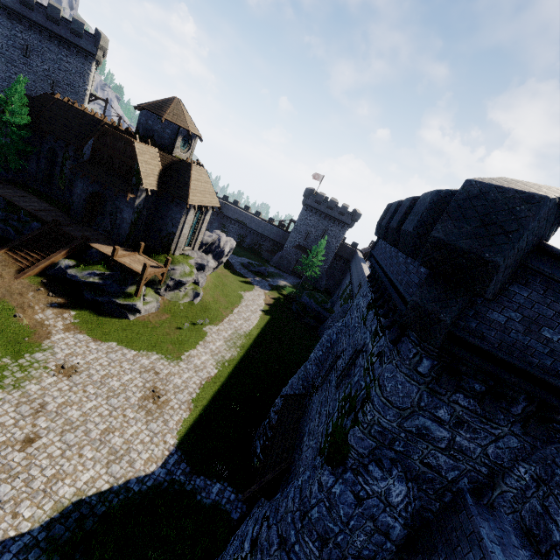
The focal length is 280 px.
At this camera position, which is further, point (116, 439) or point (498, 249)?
point (116, 439)

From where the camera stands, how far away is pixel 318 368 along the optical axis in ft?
51.4

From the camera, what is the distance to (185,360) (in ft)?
72.2

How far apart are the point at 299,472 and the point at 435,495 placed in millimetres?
4425

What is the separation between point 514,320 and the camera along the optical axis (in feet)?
17.3

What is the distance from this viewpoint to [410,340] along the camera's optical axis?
6.65 m

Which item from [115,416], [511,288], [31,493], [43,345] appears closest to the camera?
[511,288]

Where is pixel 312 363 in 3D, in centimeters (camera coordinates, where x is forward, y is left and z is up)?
(1617, -190, -483)

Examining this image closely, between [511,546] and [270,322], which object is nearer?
[511,546]

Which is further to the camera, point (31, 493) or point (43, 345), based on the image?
point (43, 345)

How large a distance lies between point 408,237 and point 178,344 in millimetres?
20772

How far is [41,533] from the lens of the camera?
34.9 ft

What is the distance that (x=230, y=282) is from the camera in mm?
39438

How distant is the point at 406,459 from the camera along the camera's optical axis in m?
6.93

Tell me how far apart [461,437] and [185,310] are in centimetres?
2554

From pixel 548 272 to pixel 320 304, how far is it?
3598 cm

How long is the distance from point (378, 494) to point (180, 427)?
44.7 feet

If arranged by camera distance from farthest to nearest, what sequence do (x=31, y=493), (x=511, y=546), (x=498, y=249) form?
(x=31, y=493) → (x=511, y=546) → (x=498, y=249)

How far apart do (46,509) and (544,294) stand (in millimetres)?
17844

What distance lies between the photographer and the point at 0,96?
25.1 m

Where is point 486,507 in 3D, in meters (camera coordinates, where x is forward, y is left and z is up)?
(6.47, -4.76, -5.27)

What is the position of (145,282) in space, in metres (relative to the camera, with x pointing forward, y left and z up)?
(23.78, 11.41, -0.19)

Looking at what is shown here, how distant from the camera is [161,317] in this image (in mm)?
25359
